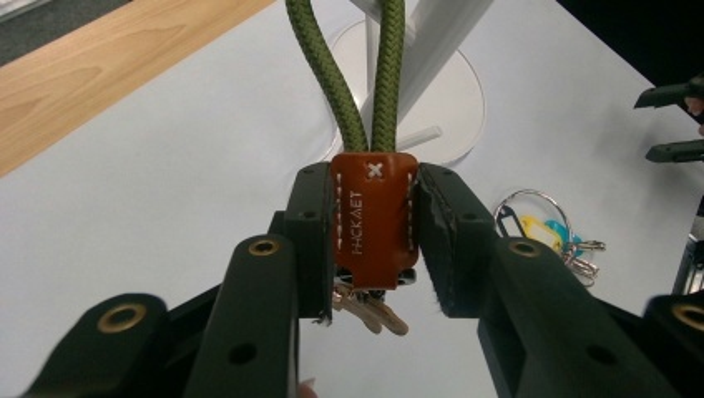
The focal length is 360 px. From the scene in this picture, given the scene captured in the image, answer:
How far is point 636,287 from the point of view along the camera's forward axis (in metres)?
0.37

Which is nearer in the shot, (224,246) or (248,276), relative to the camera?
(248,276)

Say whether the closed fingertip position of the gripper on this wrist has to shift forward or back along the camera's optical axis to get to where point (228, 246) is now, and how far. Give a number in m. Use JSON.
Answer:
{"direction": "forward", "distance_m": 0.160}

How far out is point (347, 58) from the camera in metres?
0.34

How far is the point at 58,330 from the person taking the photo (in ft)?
0.73

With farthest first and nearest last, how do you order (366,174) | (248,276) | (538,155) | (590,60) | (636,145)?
(590,60)
(636,145)
(538,155)
(366,174)
(248,276)

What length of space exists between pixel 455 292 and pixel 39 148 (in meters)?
0.33

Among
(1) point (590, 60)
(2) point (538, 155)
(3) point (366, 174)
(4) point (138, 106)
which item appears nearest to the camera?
(3) point (366, 174)

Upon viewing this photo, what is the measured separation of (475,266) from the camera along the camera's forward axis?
2.98 inches

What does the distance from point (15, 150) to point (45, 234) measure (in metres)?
0.08

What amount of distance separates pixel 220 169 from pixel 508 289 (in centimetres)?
26.0

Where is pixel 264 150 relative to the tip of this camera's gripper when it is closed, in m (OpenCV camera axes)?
(-0.077, -0.036, 0.192)

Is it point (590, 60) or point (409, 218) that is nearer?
point (409, 218)

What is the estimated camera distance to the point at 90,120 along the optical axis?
269 millimetres

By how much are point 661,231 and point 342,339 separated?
38.7 centimetres

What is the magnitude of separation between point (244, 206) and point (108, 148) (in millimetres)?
108

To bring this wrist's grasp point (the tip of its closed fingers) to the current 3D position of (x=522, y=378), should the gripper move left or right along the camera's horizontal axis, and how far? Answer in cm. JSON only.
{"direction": "right", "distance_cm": 2.4}

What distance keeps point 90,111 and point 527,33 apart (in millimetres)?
477

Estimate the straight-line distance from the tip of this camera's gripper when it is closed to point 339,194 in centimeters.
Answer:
1.6

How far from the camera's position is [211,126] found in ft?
0.96

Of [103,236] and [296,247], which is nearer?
[296,247]

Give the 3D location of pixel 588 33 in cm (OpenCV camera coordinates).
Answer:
(32.1, -22.5, 48.5)

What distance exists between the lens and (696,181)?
0.45m

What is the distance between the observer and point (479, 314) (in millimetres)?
80

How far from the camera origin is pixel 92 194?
0.25m

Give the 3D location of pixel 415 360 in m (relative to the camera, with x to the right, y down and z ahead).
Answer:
(0.050, 0.126, 0.280)

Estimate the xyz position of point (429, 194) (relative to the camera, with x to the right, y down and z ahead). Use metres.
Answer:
(0.019, -0.001, 0.087)
